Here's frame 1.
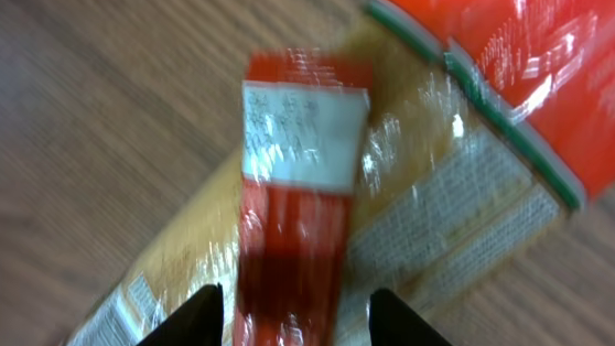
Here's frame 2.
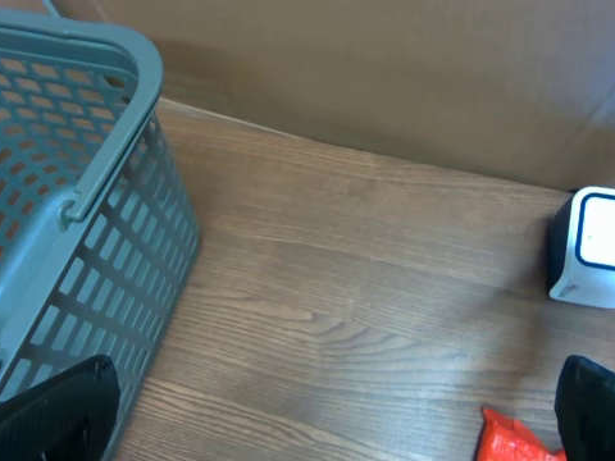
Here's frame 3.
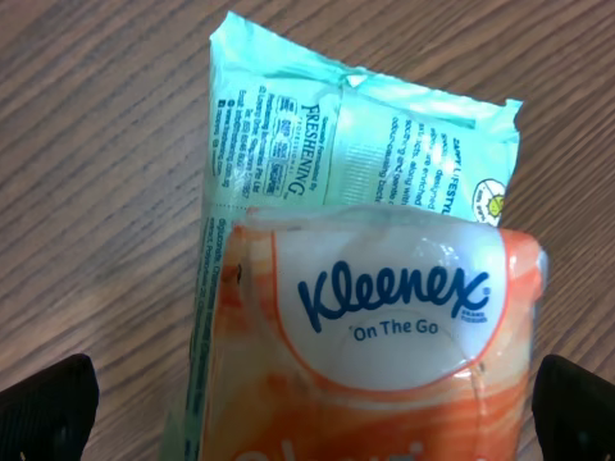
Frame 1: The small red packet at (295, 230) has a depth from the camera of 94 millimetres.
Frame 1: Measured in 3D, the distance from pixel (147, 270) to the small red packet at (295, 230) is 65 millimetres.
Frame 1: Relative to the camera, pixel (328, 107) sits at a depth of 89 millimetres.
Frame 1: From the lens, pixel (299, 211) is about 93 millimetres away.
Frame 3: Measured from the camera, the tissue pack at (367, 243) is 65 millimetres away.
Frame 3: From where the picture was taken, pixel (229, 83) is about 92 millimetres away.
